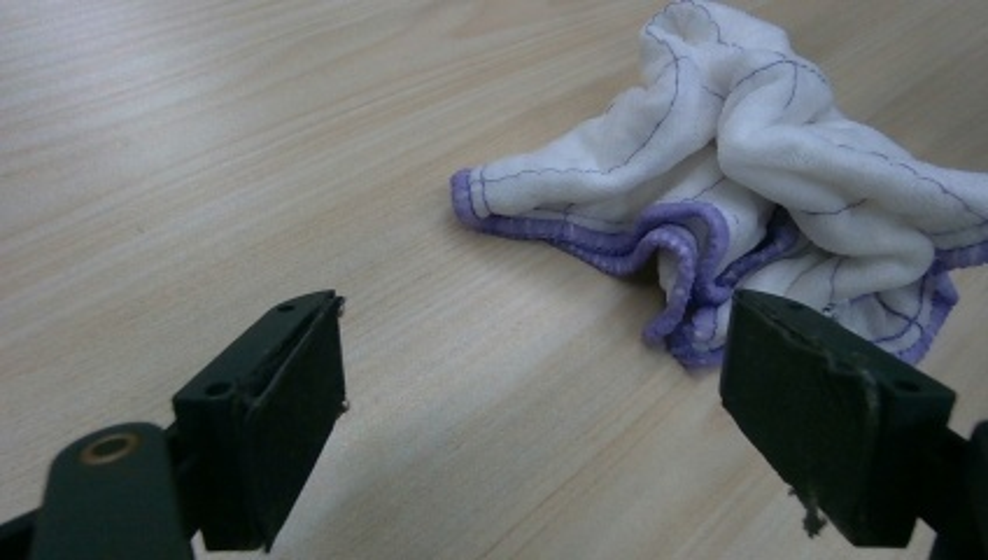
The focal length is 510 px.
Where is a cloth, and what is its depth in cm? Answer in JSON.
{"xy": [721, 180], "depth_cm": 14.6}
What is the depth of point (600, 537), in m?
0.115
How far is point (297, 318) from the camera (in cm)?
7.8
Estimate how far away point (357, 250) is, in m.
0.148
